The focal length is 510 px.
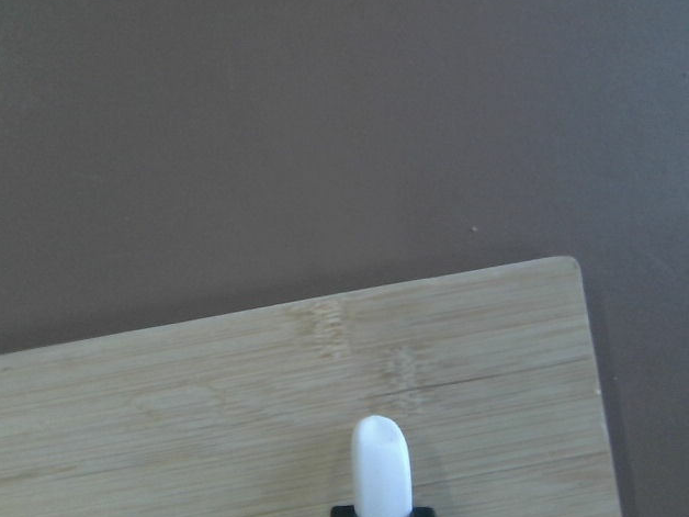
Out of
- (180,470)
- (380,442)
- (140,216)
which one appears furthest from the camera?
(140,216)

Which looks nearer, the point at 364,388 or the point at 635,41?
the point at 364,388

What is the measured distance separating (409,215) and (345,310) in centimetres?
4.4

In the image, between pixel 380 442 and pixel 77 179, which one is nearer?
pixel 380 442

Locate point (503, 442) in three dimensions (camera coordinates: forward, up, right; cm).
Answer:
(16.6, -6.0, 5.2)

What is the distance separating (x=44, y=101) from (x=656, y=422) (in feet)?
0.826

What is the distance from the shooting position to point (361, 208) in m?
0.186

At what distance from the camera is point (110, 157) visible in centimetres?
18.7

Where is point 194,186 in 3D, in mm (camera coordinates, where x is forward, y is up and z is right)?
(186, 26, -55)

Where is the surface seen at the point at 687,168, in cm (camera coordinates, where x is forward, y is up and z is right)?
(18.7, 3.3, 12.6)

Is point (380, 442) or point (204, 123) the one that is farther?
point (204, 123)

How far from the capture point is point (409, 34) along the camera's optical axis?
0.617 feet

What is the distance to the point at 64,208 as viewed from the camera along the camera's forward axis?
18.6 centimetres

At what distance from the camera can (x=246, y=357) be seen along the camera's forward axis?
0.549ft

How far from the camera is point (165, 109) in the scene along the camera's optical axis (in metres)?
0.187

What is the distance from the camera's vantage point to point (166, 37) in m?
0.188

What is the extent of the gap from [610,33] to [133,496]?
233 millimetres

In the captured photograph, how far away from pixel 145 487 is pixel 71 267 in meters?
0.082

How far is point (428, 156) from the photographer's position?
7.35 inches

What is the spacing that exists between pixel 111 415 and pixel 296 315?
6.9 centimetres

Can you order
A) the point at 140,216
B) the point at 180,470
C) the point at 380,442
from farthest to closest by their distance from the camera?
the point at 140,216
the point at 180,470
the point at 380,442

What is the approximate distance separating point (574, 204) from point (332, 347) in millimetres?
102

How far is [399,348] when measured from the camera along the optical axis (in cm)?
16.8
